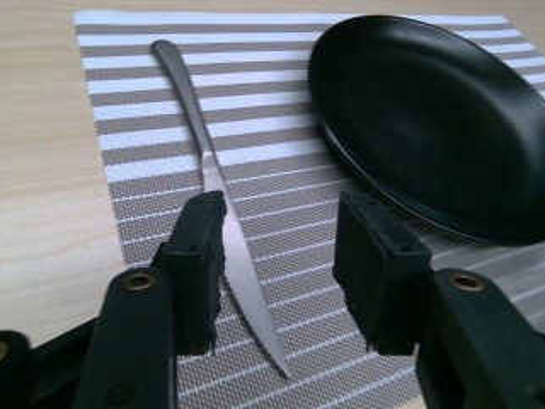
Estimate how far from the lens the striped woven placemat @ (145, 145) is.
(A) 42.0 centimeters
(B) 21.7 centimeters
(B)
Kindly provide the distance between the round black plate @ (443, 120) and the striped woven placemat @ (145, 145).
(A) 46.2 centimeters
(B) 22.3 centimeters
(B)
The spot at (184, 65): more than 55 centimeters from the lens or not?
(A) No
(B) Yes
(A)
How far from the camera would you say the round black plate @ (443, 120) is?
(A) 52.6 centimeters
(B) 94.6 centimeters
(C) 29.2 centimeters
(C)
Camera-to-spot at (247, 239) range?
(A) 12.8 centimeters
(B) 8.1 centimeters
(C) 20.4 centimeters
(C)
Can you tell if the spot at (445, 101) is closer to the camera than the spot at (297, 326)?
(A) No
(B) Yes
(A)
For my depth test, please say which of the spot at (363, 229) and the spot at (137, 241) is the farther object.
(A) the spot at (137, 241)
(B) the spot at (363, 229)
(A)
